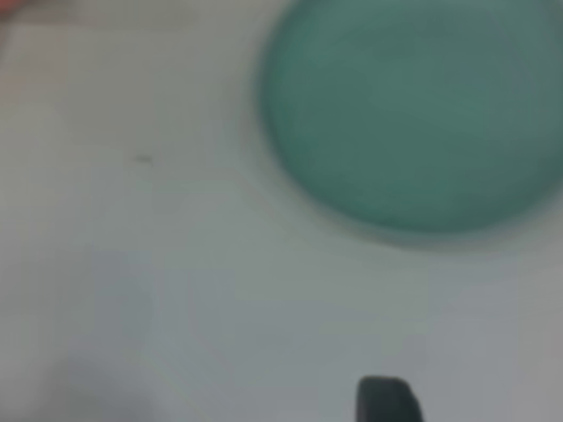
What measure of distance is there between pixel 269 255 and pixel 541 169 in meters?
0.161

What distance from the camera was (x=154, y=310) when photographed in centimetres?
46.6

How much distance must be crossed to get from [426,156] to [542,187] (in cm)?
6.6

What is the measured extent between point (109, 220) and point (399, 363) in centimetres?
19.8

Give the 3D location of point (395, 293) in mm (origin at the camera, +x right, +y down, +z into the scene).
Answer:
(64, 46, 450)

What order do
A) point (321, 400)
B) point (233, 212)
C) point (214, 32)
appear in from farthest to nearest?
point (214, 32) > point (233, 212) > point (321, 400)

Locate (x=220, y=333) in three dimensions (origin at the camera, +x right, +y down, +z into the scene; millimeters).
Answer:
(-35, 71, 455)

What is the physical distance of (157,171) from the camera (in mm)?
504

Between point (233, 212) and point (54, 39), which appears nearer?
point (233, 212)

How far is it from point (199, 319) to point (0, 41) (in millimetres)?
261

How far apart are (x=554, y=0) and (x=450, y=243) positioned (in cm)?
16.5

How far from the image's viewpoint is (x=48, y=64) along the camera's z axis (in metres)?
0.549

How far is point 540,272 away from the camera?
44.4 cm

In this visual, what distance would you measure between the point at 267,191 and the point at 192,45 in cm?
12.4

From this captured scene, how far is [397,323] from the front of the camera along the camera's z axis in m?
0.443

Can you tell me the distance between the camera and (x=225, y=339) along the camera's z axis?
45.3 cm

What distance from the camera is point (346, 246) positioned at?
465mm

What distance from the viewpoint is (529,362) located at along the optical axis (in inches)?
16.73

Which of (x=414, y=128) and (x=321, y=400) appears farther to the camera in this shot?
(x=414, y=128)

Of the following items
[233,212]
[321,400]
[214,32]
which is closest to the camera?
[321,400]

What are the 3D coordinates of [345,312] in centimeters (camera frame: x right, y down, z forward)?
(3.6, 5.8, 44.9)

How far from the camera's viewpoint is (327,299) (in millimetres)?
454

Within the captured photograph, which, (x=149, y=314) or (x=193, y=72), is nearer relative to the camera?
(x=149, y=314)
